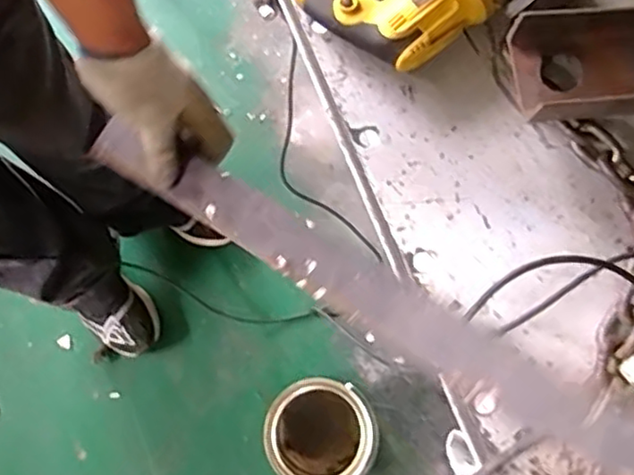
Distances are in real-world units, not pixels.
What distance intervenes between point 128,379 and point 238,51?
0.661m

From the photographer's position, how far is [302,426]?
1128mm

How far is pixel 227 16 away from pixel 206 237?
477mm

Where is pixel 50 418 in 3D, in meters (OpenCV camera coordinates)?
(-0.463, 0.311, 1.161)

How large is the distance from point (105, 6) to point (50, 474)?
92.3 cm

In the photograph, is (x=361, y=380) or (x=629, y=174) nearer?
(x=629, y=174)

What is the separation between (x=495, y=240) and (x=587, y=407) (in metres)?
0.297

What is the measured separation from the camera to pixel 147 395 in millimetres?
1165

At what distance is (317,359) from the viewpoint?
115.6cm

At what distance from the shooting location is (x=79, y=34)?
0.511m

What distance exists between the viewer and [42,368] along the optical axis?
3.876ft

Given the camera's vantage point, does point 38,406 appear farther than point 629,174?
Yes

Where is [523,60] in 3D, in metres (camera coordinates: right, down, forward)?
(0.217, -0.187, 0.658)

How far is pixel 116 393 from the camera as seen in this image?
116.9cm

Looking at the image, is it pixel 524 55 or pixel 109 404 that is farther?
pixel 109 404

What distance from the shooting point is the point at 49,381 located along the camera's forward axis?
1.178 m

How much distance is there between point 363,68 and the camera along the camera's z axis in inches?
28.01

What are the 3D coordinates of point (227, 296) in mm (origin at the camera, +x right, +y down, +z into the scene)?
(-161, 105, 1178)

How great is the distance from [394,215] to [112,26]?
13.32 inches

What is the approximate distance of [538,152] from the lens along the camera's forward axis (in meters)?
0.682

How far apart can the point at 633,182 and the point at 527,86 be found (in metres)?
0.147
